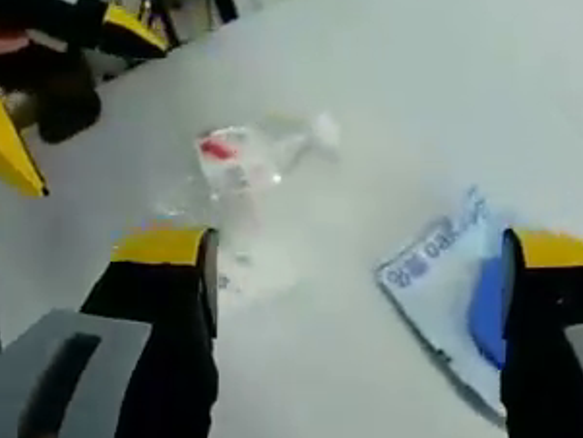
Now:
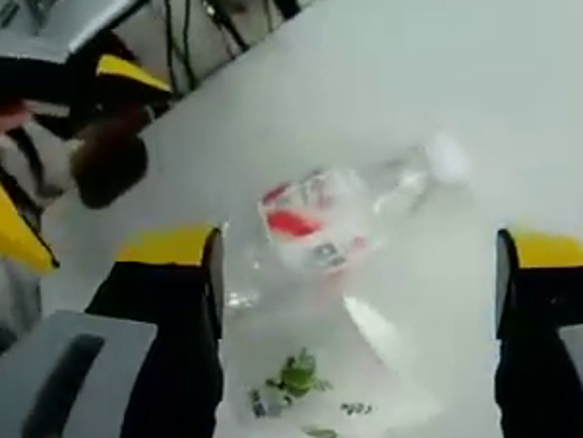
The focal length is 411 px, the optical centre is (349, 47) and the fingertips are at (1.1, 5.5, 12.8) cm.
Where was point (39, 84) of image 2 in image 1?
[47, 19]
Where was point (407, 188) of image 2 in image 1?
[295, 141]
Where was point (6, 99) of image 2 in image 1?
[12, 25]
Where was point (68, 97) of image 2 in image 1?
[68, 36]
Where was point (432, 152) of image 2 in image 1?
[315, 125]
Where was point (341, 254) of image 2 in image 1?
[247, 182]
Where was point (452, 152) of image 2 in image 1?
[329, 126]
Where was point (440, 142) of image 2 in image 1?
[322, 119]
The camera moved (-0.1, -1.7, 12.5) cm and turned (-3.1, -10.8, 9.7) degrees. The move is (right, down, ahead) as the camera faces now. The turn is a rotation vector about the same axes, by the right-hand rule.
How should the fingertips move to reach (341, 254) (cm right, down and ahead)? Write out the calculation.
In image 1: (247, 182)
Lens distortion: too large to triangulate
Depth by eye ≈ 20.1 cm
Right of the camera ≈ -0.4 cm
Down from the camera ≈ 11.2 cm
From the fingertips = (right, down, depth) - fingertips = (-0.4, 11.2, 20.1) - (1.1, 5.5, 12.8) = (-1.5, 5.7, 7.3) cm
Between the fingers? no
